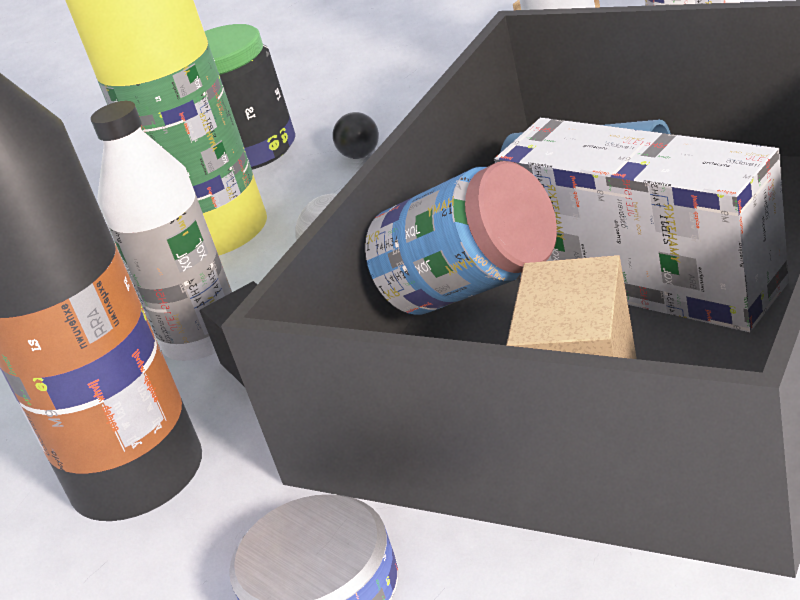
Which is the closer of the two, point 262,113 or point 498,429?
point 498,429

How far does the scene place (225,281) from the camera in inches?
34.80

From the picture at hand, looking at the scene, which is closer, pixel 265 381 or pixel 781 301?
pixel 265 381

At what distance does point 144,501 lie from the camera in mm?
757

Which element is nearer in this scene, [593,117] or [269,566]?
[269,566]

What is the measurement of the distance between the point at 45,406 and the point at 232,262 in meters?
0.294

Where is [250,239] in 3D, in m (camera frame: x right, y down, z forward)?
(-0.120, -0.049, 1.007)

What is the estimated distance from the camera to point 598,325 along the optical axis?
2.156ft

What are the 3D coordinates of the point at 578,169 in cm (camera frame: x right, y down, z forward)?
(11.0, -8.0, 77.3)

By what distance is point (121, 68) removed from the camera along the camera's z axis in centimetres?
91.0

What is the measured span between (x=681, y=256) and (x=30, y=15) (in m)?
1.144

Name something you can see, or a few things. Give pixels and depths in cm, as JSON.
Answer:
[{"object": "ball", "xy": [355, 135], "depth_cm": 105.3}, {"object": "bottle", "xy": [158, 232], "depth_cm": 82.8}]

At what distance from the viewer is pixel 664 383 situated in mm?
569

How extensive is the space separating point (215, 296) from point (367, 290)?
12.7 centimetres

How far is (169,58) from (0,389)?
27.0 cm

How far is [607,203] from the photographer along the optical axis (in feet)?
2.534

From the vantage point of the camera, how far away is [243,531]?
2.386 feet

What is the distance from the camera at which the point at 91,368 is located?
0.703m
